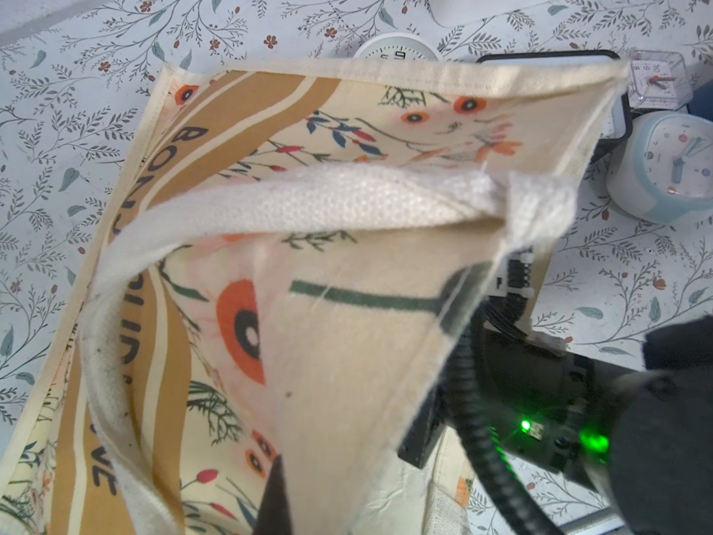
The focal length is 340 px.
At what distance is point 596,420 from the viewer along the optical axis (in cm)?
15.8

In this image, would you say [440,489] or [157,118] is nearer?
[440,489]

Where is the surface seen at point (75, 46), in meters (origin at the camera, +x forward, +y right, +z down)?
(0.392, -0.358, -0.264)

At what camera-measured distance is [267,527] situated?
6.1cm

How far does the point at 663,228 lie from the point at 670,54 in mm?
187

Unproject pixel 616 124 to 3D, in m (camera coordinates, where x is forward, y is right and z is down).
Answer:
(0.395, 0.258, -0.134)

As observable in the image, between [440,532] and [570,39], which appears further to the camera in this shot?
[570,39]

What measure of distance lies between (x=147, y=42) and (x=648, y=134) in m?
0.560

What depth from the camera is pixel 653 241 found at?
1.310ft

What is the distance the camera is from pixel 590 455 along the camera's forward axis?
15.5cm

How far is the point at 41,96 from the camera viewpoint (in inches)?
14.82

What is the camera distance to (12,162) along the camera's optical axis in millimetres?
358

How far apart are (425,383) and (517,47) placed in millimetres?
468

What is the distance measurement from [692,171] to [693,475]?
1.181 ft

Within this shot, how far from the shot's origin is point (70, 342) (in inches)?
12.75

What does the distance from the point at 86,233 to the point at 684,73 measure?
68.2cm

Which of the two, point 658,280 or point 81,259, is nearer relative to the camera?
point 81,259

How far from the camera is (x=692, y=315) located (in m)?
0.387

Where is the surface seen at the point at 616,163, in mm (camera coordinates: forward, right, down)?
(393, 257, -97)

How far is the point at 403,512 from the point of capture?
0.999ft

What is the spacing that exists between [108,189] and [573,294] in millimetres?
517
